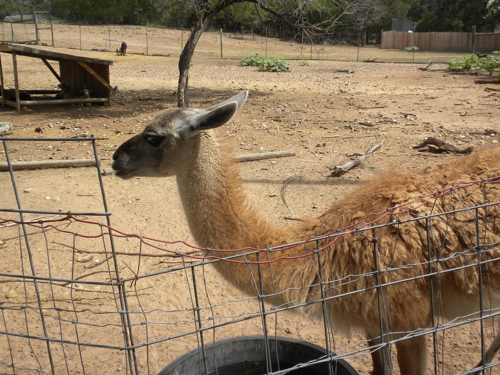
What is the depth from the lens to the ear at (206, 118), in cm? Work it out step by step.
Edge pixels: (175, 131), (237, 107)
True size across the line of sight ~ 20.2 cm
Size in the image = sqrt((237 - 175)**2 + (131 - 107)**2) = 66 px
Focal length ~ 530 px
Distance from the camera = focal length * true size / size in the image = 530 * 20.2 / 66 = 162.2 cm
